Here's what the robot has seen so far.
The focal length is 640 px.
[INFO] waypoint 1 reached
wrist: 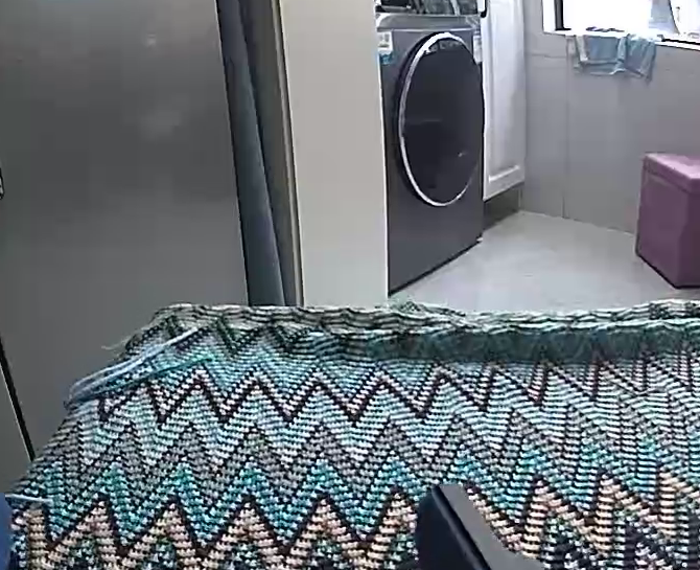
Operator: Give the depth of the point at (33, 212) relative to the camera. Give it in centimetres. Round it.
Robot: 87 centimetres.
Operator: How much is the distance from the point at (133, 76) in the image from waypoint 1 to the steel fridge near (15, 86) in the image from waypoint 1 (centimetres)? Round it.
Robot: 21 centimetres.
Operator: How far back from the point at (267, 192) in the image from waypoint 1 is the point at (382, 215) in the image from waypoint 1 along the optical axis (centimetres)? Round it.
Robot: 28 centimetres.
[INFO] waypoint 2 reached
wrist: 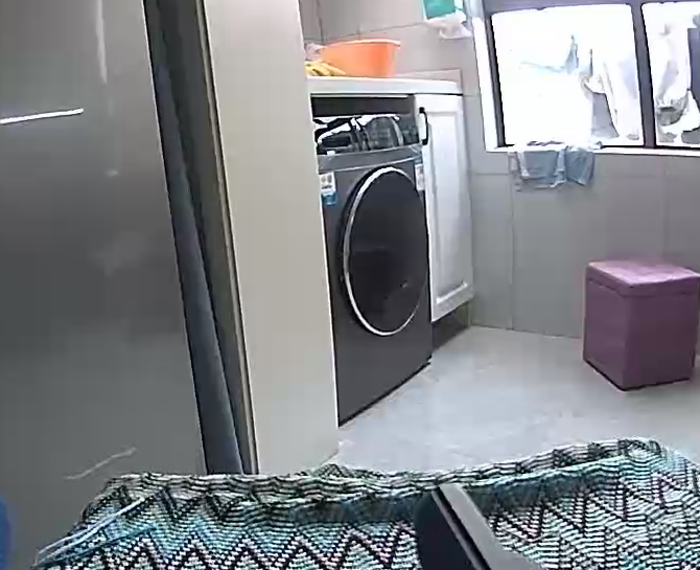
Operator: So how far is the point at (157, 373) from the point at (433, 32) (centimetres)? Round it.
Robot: 180 centimetres.
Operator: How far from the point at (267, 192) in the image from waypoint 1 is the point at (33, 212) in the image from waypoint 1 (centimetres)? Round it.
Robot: 48 centimetres.
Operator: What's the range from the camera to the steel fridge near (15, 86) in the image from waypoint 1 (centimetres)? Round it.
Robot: 79 centimetres.
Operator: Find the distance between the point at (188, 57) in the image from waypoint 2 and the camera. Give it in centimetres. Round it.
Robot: 116 centimetres.
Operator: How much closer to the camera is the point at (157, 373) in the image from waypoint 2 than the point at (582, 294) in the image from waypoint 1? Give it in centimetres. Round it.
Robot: 59 centimetres.
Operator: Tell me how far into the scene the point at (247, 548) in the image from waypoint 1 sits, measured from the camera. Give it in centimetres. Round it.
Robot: 31 centimetres.
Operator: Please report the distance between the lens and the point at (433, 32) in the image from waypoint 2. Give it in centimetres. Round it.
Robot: 237 centimetres.
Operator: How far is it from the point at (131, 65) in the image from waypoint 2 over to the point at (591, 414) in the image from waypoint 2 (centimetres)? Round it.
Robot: 149 centimetres.
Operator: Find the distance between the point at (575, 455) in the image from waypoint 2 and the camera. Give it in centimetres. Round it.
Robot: 60 centimetres.
